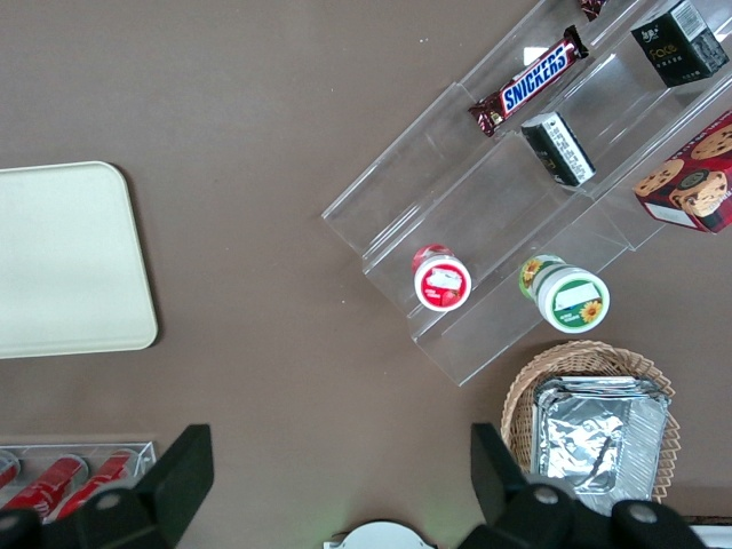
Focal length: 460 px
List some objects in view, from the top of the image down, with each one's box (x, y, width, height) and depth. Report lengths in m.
1. clear plastic bin: [324, 0, 408, 384]; 0.572 m
2. chocolate candy bar: [469, 26, 119, 110]; 0.476 m
3. small black box: [522, 112, 73, 74]; 0.414 m
4. round wicker basket: [501, 341, 180, 161]; 0.606 m

